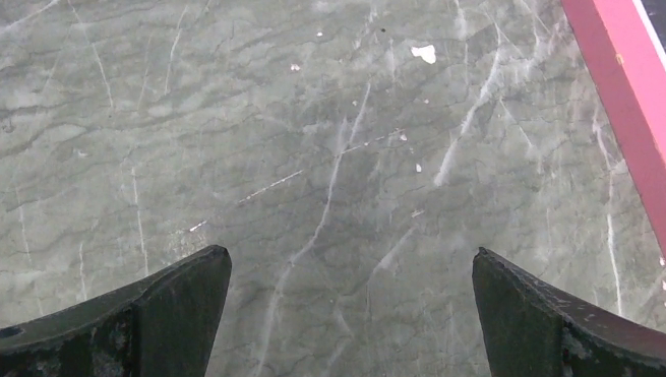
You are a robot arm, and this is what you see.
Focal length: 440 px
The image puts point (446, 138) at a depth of 196 mm.
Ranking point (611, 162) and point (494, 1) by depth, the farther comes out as point (494, 1).
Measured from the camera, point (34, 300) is 169 mm away.
